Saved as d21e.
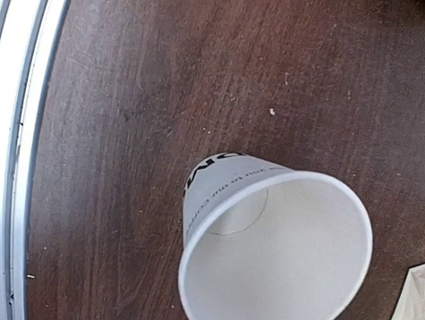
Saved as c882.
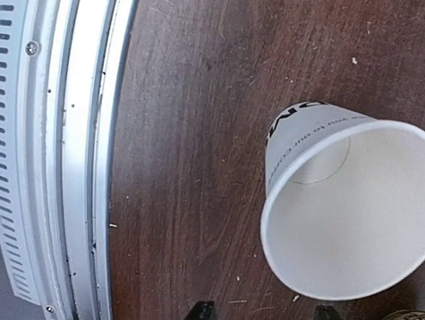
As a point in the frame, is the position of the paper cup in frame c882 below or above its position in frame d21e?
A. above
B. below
A.

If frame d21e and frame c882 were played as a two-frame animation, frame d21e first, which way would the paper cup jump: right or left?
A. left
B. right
B.

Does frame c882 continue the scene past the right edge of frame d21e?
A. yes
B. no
B.

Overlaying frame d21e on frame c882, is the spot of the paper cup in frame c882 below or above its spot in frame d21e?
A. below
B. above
B.

